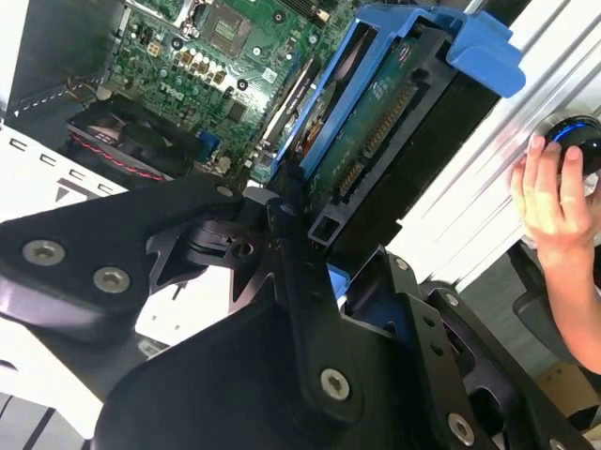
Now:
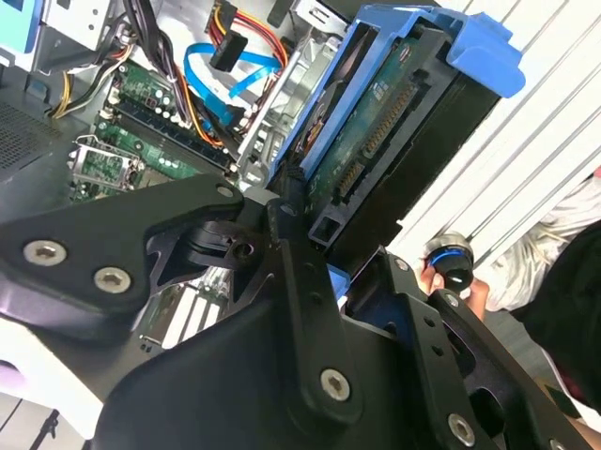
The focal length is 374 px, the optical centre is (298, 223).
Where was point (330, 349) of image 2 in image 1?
on the gripper
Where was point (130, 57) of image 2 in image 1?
out of view
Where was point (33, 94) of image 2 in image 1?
out of view
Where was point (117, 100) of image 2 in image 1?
out of view
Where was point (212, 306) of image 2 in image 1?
hidden
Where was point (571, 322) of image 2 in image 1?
out of view
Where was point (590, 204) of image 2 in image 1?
out of view
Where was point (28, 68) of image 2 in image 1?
out of view
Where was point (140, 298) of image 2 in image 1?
on the gripper
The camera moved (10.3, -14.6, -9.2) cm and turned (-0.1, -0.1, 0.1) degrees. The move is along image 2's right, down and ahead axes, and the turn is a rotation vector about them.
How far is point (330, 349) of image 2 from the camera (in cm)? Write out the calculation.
In image 1: it moves with the camera, so can't triangulate
Depth ~ 7.0 cm
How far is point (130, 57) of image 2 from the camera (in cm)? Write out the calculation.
In image 1: out of view, so can't triangulate
Depth ~ 38.3 cm
